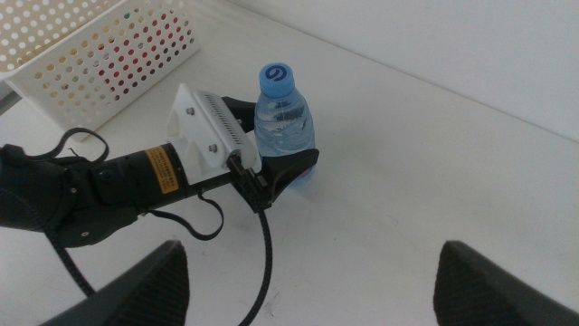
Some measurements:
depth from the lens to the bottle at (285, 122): 40 cm.
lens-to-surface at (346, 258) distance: 44 cm.
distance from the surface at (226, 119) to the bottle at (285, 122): 8 cm.
